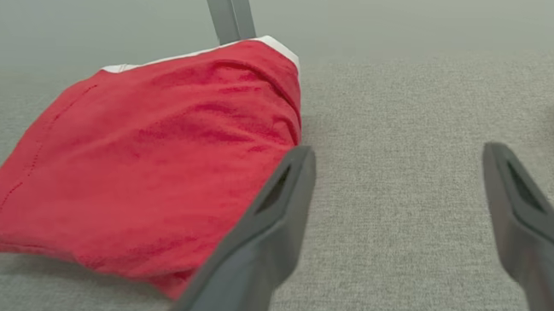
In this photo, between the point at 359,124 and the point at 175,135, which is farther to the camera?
the point at 359,124

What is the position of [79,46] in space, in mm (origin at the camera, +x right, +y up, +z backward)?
(-365, 210, -892)

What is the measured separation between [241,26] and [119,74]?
19.56 inches

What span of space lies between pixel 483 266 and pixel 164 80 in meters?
0.216

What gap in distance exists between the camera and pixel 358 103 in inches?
13.70

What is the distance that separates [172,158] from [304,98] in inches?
5.85

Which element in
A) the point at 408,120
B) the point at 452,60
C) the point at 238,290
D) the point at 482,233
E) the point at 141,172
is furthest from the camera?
the point at 452,60

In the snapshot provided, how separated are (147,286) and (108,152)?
79 mm

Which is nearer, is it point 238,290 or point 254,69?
point 238,290

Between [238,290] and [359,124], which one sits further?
[359,124]

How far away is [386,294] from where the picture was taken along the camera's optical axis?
0.207 metres

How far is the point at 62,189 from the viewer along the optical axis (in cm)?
25.5

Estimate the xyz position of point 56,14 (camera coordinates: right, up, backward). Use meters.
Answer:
(-0.394, 0.261, -0.860)

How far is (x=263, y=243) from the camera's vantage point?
0.277 ft

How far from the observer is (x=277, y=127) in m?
0.262

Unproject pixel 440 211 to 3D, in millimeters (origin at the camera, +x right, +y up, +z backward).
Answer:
(95, -34, -237)

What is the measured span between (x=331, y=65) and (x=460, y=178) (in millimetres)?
211

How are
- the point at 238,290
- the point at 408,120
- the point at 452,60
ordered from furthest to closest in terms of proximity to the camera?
the point at 452,60 > the point at 408,120 > the point at 238,290

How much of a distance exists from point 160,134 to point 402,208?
14.7 cm

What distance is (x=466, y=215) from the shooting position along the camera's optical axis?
232 mm

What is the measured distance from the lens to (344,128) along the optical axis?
12.59 inches

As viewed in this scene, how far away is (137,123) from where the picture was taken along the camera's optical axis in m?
0.271

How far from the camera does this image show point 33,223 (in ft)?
0.794
